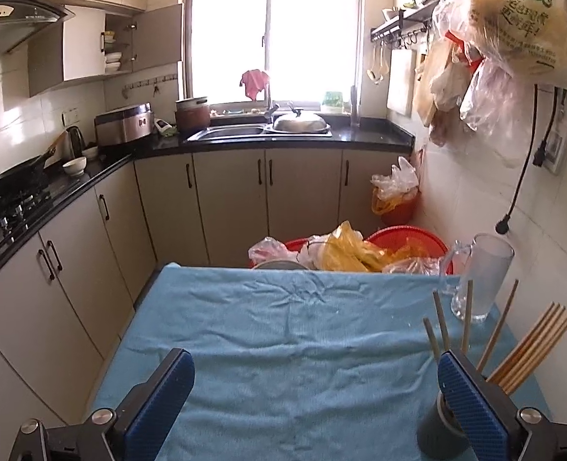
I'm trying to figure out if pixel 166,279 or pixel 109,277 is closer to the camera. Which?
Answer: pixel 166,279
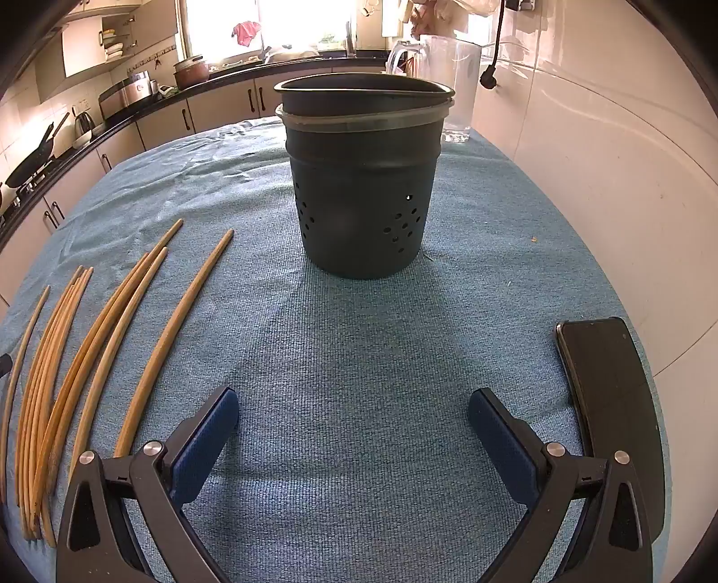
I'm trying to figure out if pixel 554,213 or pixel 190,125 is closer to the camera. Which?
Answer: pixel 554,213
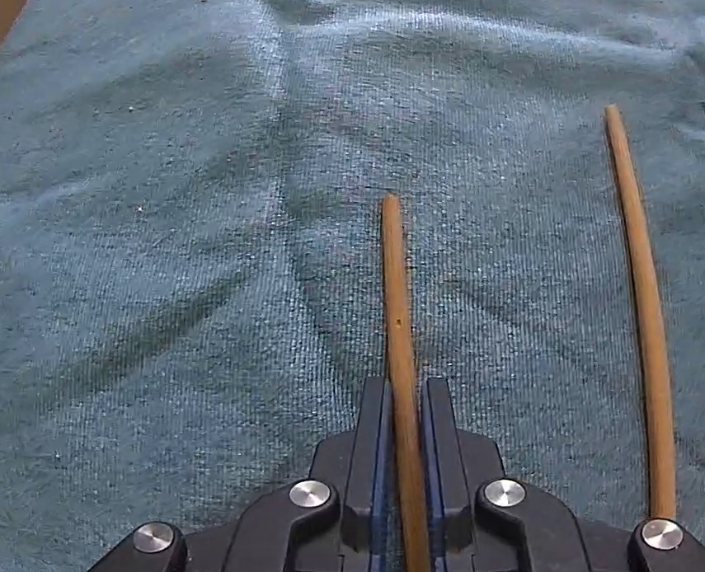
I'm trying to figure out if pixel 58,72 or pixel 571,268 is closer to the camera. Which?
Answer: pixel 571,268
